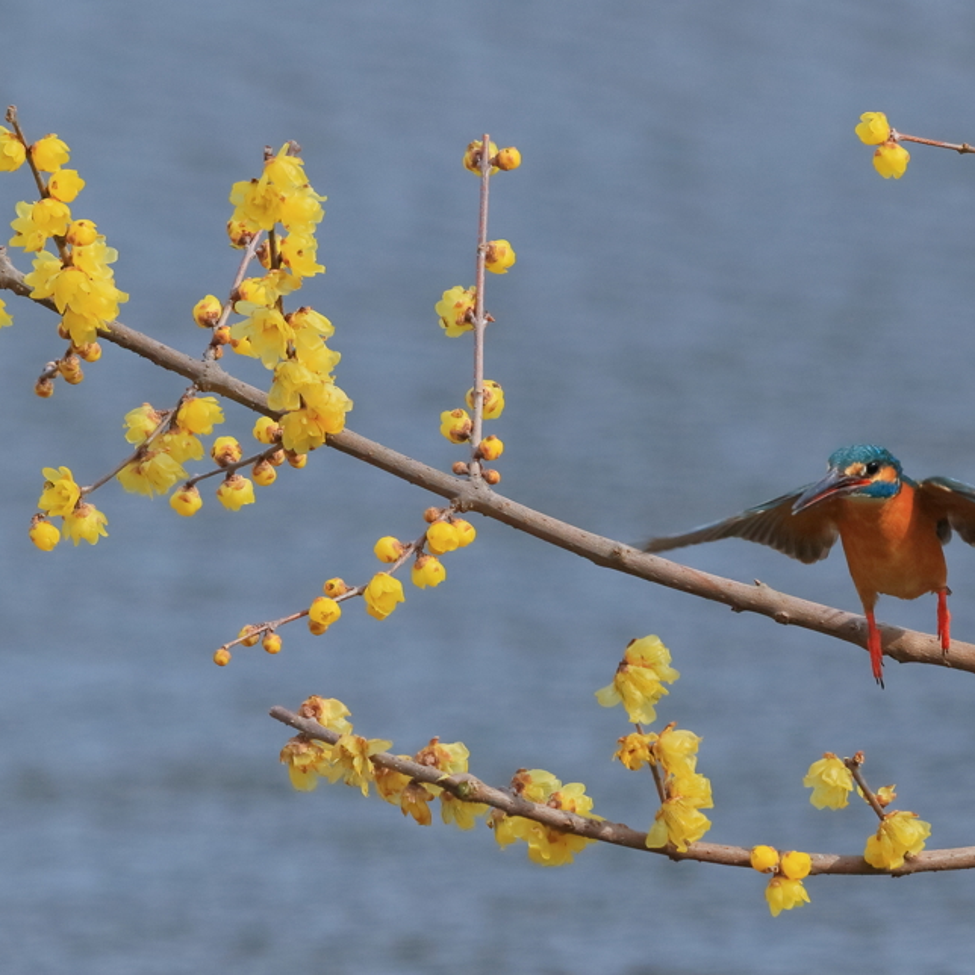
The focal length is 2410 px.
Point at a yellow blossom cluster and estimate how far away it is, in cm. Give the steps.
Pixel: (267, 302)
Edges: (267, 158), (305, 453)
Apparent size = √((305 − 267)² + (453 − 158)²) = 297 px
True size ≈ 13.7 cm
Depth = focal length × true size / apparent size = 2410 × 13.7 / 297 = 111.2 cm
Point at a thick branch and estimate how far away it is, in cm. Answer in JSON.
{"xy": [821, 860], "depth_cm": 121.4}
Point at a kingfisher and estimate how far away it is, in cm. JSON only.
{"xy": [878, 530], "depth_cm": 128.5}
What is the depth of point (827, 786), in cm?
121.6
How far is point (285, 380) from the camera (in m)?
1.103
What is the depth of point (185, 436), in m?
1.125
